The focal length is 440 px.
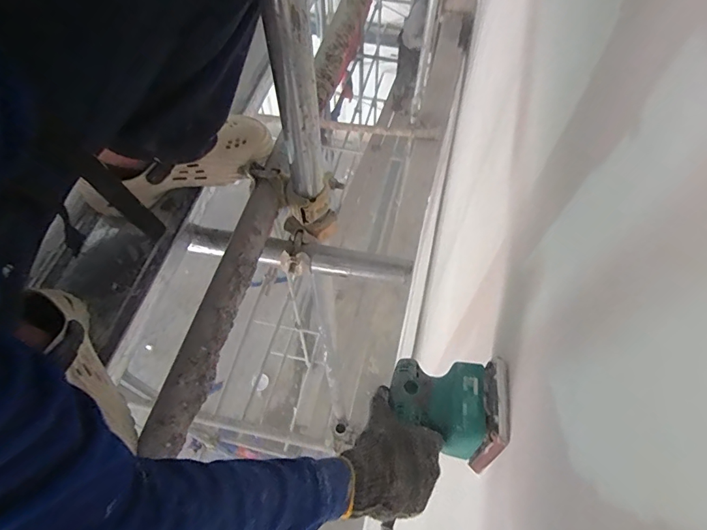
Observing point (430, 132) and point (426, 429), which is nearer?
point (426, 429)

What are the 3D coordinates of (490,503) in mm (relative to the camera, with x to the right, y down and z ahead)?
(147, 257, 471)

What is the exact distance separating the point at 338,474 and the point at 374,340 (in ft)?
5.374

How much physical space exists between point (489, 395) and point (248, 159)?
1.521ft

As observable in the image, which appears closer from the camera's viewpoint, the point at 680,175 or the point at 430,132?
the point at 680,175

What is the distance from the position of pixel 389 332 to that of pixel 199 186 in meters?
1.561

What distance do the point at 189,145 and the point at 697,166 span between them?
1.794ft

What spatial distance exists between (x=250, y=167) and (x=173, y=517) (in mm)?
479

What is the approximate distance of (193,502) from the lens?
310 millimetres

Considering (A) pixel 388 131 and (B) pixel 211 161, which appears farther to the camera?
(A) pixel 388 131

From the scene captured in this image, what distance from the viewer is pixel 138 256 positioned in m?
0.612

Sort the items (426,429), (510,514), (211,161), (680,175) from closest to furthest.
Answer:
(680,175) → (510,514) → (426,429) → (211,161)

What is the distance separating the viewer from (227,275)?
57.1 centimetres

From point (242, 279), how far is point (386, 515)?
326 mm

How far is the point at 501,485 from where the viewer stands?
443mm

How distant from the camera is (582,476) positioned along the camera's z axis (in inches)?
11.45

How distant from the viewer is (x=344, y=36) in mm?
833

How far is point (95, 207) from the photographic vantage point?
2.037 feet

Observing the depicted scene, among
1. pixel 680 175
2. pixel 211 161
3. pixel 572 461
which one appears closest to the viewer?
pixel 680 175

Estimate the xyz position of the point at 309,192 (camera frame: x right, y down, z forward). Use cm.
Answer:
(-6.2, -10.3, 61.5)

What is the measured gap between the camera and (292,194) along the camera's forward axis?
0.628 meters

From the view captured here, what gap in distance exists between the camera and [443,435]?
48.7 centimetres

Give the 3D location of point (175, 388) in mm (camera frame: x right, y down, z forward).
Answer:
(-204, 142, 501)
